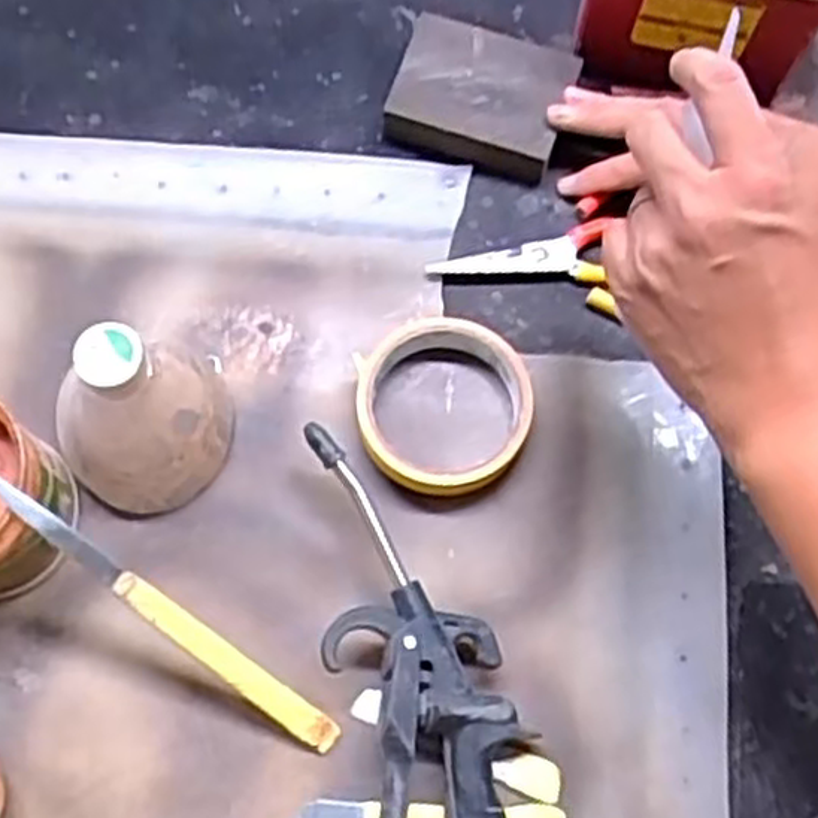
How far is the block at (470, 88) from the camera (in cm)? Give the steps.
Edges: (391, 84), (556, 136)
Actual size ≈ 10.1 cm
Size in pixels = √((556 - 391)² + (136 - 84)²) = 173 px
Focal length ≈ 1050 px
Distance from the camera = focal length · actual size / size in pixels = 1050 · 10.1 / 173 = 61.3 cm
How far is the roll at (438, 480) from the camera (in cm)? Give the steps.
Edges: (445, 317), (445, 498)
Actual size ≈ 9.5 cm
Size in pixels = 498 - 317 = 181 px
Distance from the camera = focal length · actual size / size in pixels = 1050 · 9.5 / 181 = 55.1 cm
